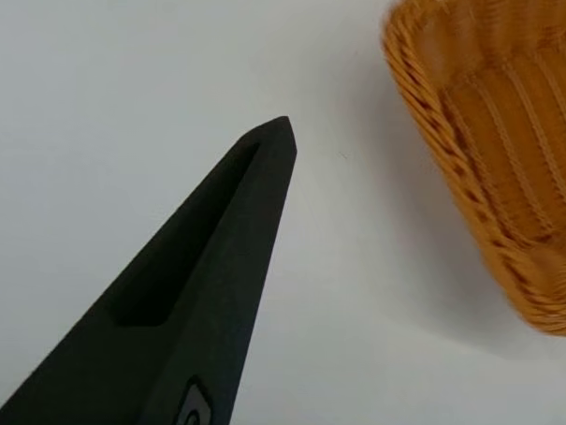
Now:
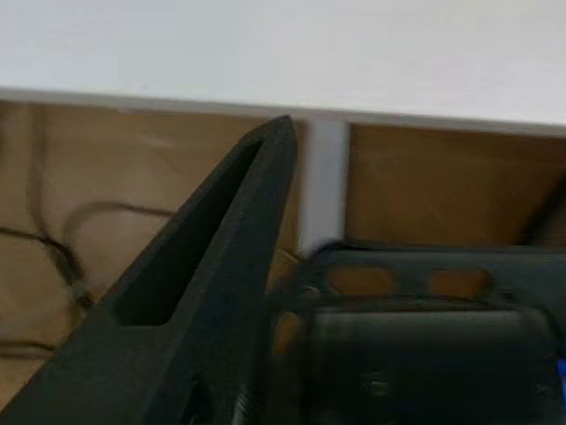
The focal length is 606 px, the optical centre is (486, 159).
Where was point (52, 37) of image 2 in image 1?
out of view
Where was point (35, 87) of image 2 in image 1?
out of view
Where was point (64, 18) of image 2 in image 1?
out of view
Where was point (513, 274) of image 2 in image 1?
out of view
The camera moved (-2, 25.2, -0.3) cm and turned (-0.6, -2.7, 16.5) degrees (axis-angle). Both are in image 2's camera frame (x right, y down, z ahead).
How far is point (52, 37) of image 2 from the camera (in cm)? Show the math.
Same point in image 1: out of view, so can't triangulate
Depth ≈ 29.8 cm
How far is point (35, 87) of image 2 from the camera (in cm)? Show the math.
Same point in image 1: out of view, so can't triangulate
Depth ≈ 29.1 cm
